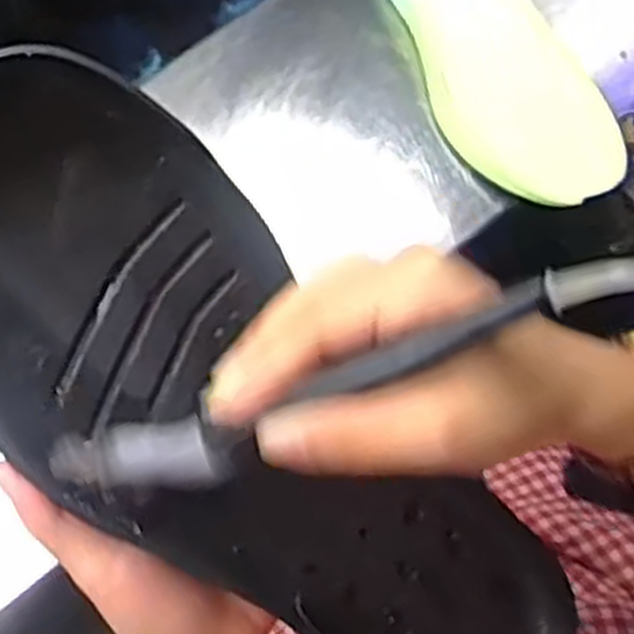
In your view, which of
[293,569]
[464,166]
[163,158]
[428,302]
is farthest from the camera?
[464,166]

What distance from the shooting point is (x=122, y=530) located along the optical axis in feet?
1.086

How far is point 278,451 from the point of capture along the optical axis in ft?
0.978

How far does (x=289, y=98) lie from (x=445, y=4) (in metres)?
0.131

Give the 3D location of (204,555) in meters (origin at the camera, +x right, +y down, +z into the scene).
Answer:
(-0.041, 0.086, 0.349)

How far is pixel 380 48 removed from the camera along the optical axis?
0.691 meters

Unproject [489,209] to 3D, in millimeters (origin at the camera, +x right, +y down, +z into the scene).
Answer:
(123, -76, 668)

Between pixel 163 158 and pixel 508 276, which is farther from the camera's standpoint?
pixel 508 276

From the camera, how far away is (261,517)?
363 millimetres

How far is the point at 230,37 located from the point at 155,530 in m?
0.453

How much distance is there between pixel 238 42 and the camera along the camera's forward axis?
0.694 meters

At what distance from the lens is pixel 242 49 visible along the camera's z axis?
69.4 centimetres

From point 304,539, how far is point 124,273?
126 mm

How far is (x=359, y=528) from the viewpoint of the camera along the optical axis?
1.269ft

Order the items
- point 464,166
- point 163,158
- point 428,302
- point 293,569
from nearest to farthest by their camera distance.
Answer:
point 428,302 < point 163,158 < point 293,569 < point 464,166

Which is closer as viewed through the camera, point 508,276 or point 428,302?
point 428,302

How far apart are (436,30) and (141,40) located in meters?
0.232

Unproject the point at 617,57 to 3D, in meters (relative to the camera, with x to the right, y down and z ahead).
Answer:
(0.220, -0.190, 0.682)

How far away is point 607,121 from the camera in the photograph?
25.02 inches

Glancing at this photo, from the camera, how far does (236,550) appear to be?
0.354 meters

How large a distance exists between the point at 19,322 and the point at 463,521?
198 millimetres

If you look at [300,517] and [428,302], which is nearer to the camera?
[428,302]

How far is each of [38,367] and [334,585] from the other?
0.145m
